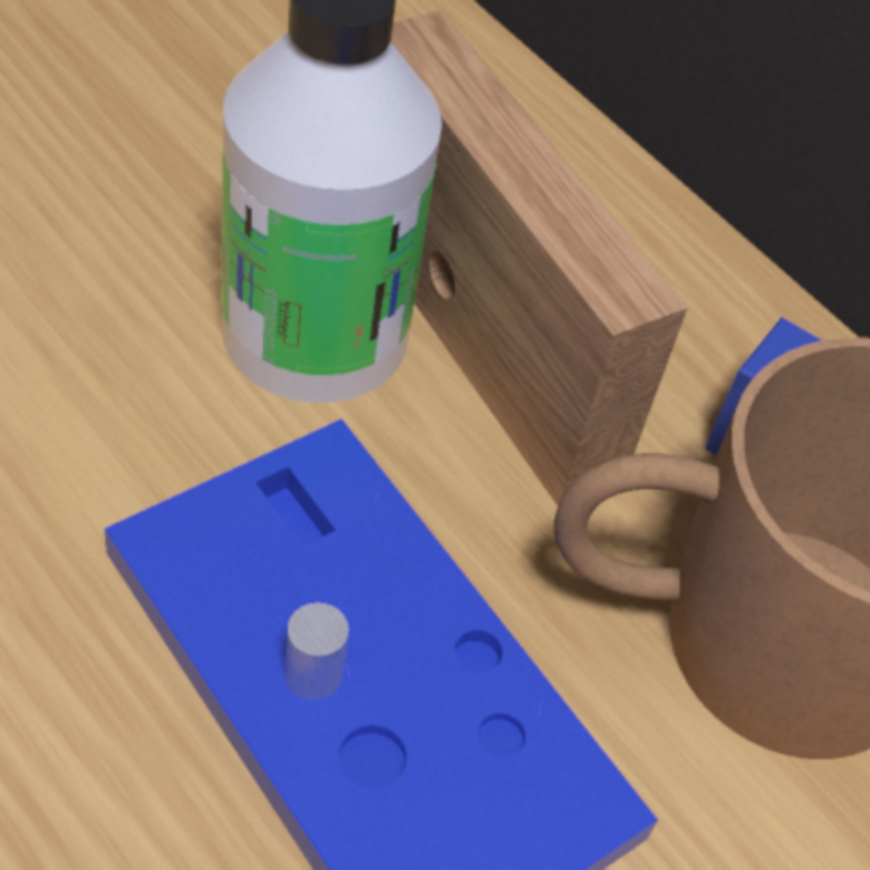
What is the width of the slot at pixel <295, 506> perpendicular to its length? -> 1.2 centimetres.
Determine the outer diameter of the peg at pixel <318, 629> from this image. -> 1.7 centimetres.
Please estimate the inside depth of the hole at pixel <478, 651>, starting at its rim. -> 0.7 centimetres.
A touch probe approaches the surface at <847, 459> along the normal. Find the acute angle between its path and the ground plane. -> 3°.
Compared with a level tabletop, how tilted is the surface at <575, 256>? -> 0°.
